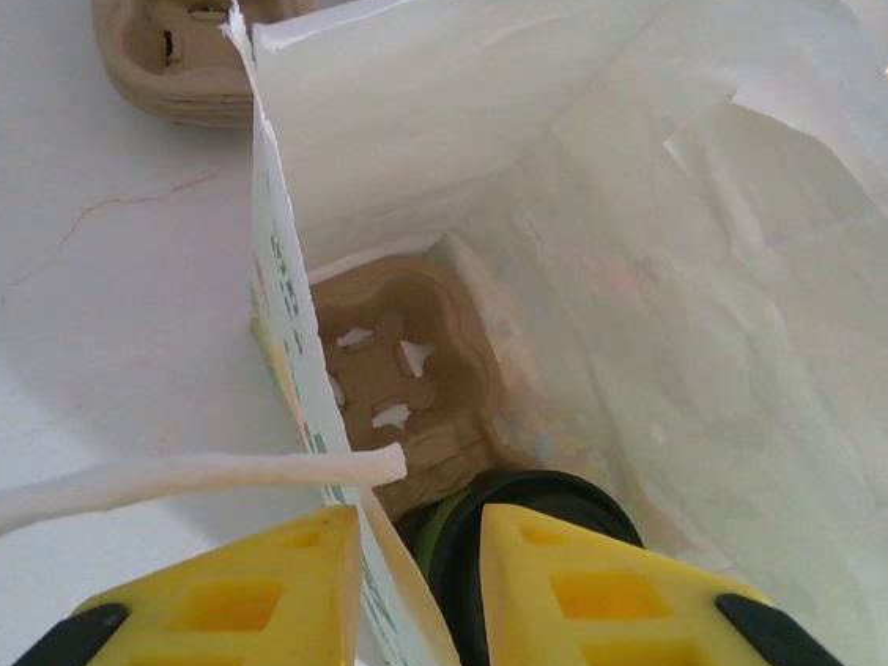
<question>What side-to-side motion aligns the claw with the white paper bag seen at <614, 166>, in centimetres? Count right as positive.</question>
<answer>6.3</answer>
<question>Need to know: does aligning with the takeout coffee seen at <545, 496> require a leftward move of the jaws? Yes or no?</question>
<answer>No</answer>
<question>The brown pulp carrier seen at <402, 361>, left or right of the fingertips, and how much, in centimetres? Count right as positive.</question>
<answer>-0.8</answer>
<question>How far is the white paper bag seen at <614, 166> beyond where the jaws currently end, along the gripper axis, in centimetres?</question>
<answer>12.9</answer>
<question>Distance the end effector must still advance to draw even with the brown pulp carrier seen at <402, 361>, in centimetres?</question>
<answer>23.6</answer>
<question>What is the up/down distance the TCP must travel in the tool frame to align with the white paper bag seen at <614, 166>, in centimetres? Use signs: + is down.</question>
<answer>-2.7</answer>
